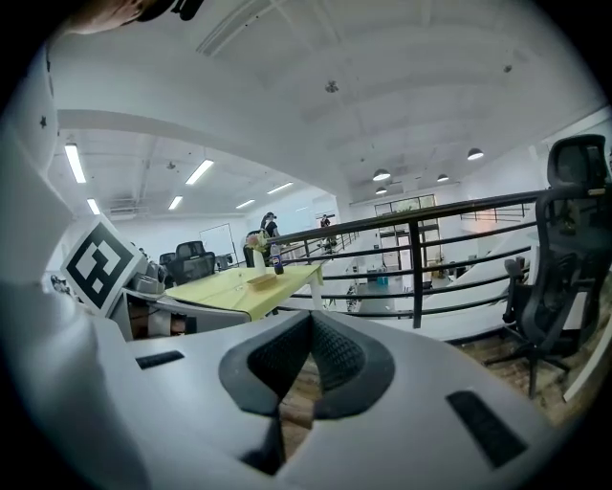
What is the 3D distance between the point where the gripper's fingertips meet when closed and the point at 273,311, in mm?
1685

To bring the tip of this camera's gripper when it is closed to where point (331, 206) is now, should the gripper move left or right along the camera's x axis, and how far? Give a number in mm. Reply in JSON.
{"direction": "right", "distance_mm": 937}

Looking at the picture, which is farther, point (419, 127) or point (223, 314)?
point (419, 127)

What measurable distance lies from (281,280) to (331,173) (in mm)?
4316

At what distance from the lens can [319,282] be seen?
1.063m

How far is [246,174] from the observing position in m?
4.599

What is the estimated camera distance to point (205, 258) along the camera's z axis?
4.609 ft

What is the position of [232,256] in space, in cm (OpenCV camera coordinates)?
(-253.4, 46.5, 441.2)

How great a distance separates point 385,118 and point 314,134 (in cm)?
190.9

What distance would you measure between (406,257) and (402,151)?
4.568 m

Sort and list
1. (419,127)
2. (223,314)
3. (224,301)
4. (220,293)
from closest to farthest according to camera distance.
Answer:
(223,314) → (224,301) → (220,293) → (419,127)

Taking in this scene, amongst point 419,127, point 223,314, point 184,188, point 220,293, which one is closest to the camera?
point 223,314

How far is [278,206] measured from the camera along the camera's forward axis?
21.111ft

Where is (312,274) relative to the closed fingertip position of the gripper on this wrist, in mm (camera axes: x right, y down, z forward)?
(23, 163, 843)

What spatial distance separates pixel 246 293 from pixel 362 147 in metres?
4.908

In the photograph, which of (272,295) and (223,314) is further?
(272,295)

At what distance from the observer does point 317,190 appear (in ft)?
20.074

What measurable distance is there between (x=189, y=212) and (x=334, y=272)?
6.017m

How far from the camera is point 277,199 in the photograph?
6.440 meters

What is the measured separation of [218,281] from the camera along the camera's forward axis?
3.486 ft

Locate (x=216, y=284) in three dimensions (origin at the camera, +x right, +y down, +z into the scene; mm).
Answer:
(-720, 331, 980)

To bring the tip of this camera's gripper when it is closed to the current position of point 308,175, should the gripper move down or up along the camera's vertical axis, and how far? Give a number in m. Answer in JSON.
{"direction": "up", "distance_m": 1.568}

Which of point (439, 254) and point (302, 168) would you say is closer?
point (302, 168)

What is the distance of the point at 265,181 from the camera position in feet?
17.301

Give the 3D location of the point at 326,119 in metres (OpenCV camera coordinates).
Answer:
(0.390, -2.870, 2.768)

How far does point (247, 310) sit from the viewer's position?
51.5 centimetres

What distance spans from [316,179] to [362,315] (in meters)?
3.298
